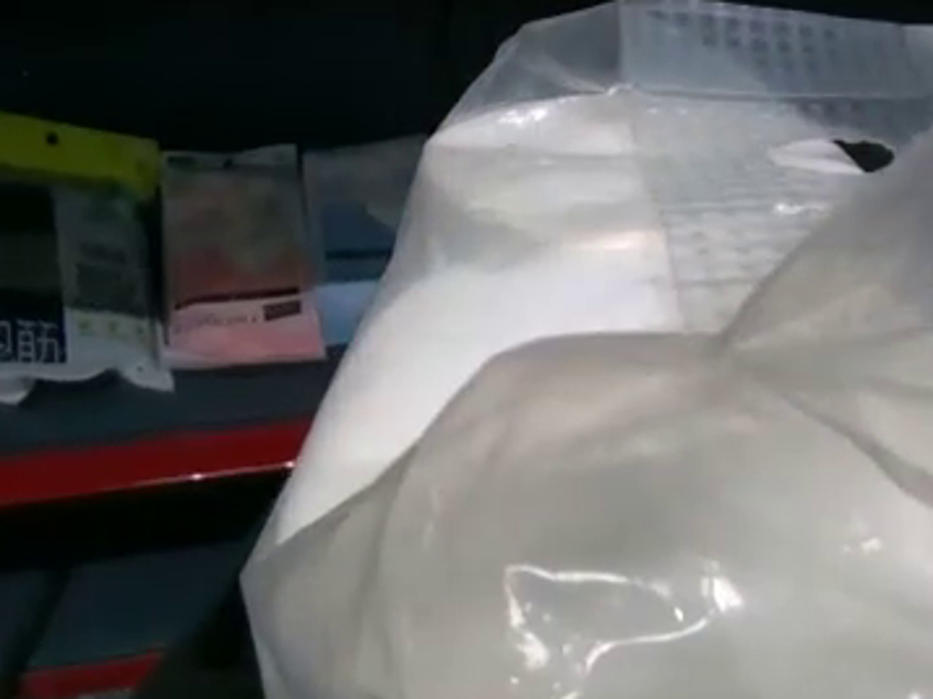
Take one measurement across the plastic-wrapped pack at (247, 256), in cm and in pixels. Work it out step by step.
Real size: about 11.2 cm
Edge pixels: (165, 261), (311, 253)
Apparent size = sqrt((311 - 165)^2 + (261 - 253)^2) = 146 px
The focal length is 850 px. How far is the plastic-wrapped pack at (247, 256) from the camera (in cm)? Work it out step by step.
Depth = focal length * real size / apparent size = 850 * 11.2 / 146 = 65.2 cm
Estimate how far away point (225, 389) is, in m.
0.648
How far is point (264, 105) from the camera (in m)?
0.722
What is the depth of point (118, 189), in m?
0.687
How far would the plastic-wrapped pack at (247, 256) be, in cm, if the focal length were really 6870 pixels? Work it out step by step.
Depth = focal length * real size / apparent size = 6870 * 11.2 / 146 = 527.0 cm
